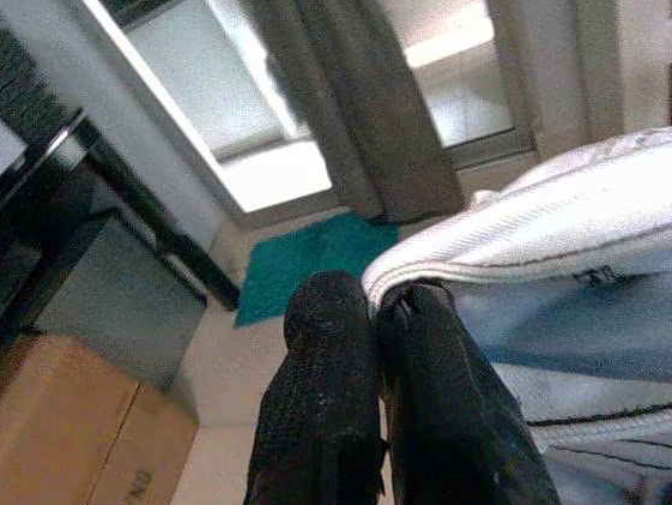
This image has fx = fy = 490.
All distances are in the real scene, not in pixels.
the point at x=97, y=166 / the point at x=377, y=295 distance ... 45.7 inches
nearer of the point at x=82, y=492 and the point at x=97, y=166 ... the point at x=82, y=492
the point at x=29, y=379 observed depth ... 35.5 inches
